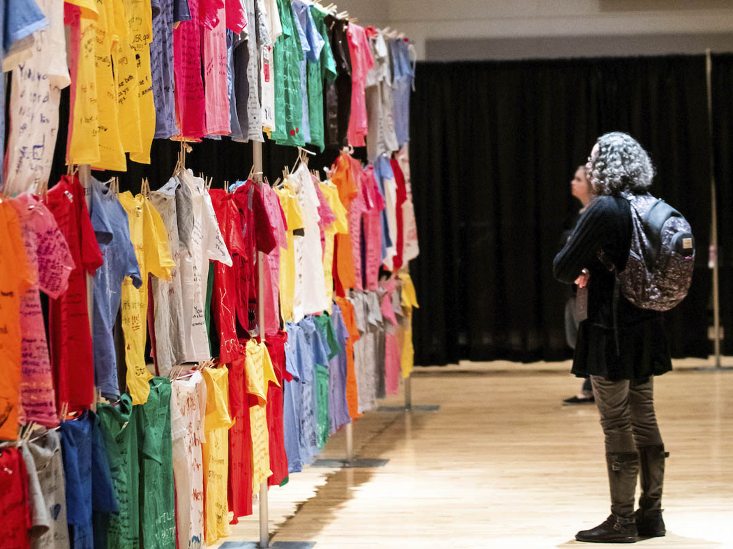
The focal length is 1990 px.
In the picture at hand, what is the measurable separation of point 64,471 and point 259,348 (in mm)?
2691

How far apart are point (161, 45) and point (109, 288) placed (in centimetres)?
99

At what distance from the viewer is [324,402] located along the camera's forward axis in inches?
357

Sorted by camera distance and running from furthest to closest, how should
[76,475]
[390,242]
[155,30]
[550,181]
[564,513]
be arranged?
1. [550,181]
2. [390,242]
3. [564,513]
4. [155,30]
5. [76,475]

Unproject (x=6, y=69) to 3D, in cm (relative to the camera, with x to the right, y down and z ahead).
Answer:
(-76, -43, 419)

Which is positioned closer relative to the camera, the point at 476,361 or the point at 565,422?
the point at 565,422

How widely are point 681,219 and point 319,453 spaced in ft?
14.5

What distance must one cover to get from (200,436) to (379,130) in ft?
17.2

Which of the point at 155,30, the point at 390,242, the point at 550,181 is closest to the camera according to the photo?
the point at 155,30

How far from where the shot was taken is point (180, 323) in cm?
612

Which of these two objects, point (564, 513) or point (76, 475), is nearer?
point (76, 475)

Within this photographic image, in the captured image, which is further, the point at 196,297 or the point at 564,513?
the point at 564,513

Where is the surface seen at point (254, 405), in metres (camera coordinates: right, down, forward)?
(-0.41, 0.48, 7.28)

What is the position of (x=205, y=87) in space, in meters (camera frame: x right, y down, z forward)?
(-0.52, -0.61, 6.47)

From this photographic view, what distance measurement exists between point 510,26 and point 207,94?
10.6 meters

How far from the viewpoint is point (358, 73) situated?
10219 millimetres

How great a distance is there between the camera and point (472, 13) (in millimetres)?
16869

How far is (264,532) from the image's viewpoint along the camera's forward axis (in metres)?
7.73

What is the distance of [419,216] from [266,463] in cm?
922

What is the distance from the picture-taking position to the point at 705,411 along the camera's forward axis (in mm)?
12961

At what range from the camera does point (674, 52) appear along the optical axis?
16669mm

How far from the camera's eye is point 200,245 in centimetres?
638

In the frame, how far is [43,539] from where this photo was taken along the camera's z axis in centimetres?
445
